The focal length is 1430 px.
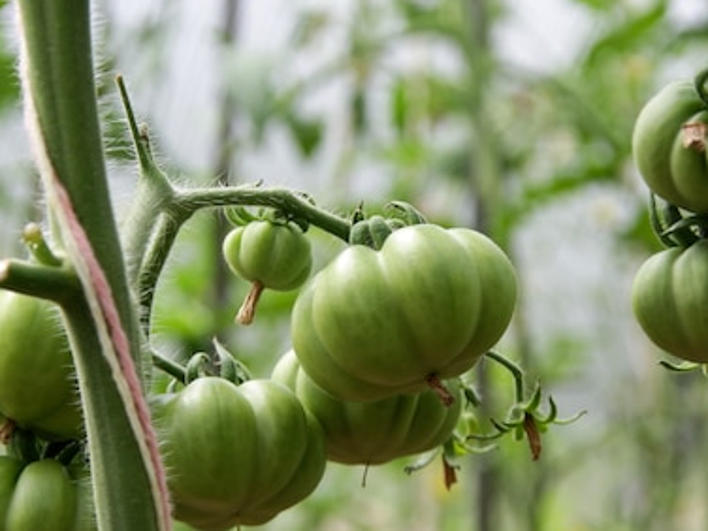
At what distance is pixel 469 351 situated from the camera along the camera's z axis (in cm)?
40

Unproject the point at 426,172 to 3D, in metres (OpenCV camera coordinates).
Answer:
(0.08, -0.11, 1.63)

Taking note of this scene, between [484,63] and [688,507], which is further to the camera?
[688,507]

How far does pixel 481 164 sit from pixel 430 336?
938 millimetres

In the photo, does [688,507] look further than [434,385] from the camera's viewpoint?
Yes

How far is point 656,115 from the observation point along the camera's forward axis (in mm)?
392

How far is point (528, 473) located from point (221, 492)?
3.66 ft

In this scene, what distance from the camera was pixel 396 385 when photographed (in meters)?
0.40

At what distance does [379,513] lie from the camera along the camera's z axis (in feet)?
7.91

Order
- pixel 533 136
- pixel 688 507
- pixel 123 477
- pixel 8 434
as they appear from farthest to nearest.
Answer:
pixel 688 507
pixel 533 136
pixel 8 434
pixel 123 477

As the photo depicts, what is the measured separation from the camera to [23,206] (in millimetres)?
1464

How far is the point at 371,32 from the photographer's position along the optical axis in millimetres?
1674

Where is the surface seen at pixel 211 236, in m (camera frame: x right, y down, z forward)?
(-0.14, -0.03, 1.36)

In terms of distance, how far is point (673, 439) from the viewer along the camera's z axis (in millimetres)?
1720

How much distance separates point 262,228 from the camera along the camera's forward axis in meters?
0.43

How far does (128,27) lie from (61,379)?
1456mm

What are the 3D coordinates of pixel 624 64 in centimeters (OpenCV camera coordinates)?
(32, -24, 168)

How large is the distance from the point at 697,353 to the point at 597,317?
169cm

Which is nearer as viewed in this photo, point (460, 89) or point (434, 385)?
point (434, 385)

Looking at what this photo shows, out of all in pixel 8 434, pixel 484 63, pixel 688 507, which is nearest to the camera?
pixel 8 434

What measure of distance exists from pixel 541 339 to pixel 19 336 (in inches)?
89.2

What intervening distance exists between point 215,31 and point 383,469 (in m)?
0.77

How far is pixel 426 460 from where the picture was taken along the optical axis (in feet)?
1.52
